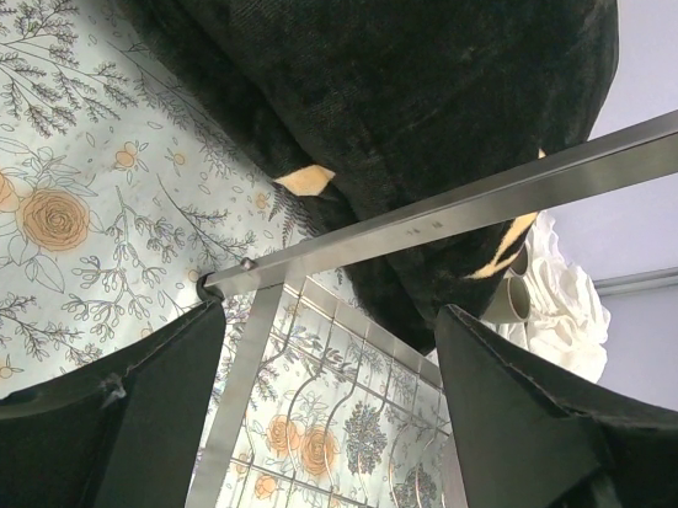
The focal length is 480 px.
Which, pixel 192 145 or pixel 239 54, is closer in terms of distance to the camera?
pixel 239 54

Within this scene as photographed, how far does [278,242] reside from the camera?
1.350 feet

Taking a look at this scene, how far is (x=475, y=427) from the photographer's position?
0.107m

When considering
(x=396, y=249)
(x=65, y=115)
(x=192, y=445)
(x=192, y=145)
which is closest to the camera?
(x=192, y=445)

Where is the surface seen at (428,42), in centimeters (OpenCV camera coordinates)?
(5.5, -12.9, 29.1)

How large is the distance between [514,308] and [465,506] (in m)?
0.254

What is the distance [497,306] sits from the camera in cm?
61.3

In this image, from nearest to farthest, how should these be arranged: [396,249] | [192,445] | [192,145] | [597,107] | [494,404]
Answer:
1. [494,404]
2. [192,445]
3. [396,249]
4. [192,145]
5. [597,107]

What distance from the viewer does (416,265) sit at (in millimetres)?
412

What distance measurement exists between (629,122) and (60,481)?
2.642 feet

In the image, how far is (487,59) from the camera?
1.002ft

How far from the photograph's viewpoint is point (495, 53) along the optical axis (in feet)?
1.001

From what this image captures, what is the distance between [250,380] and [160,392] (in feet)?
0.887

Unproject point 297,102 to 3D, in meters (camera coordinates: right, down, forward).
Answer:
(-0.029, -0.103, 0.326)

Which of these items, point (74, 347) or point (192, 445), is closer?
point (192, 445)

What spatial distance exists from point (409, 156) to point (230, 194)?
0.479ft

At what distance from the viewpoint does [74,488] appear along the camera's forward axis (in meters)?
0.067

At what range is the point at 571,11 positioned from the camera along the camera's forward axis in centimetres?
32.7

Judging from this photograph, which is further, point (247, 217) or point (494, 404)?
point (247, 217)

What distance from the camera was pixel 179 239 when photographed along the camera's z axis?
13.46 inches

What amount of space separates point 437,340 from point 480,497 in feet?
0.173

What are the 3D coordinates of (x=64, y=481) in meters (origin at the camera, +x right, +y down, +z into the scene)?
(-0.038, 0.031, 0.064)

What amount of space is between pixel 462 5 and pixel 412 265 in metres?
0.204
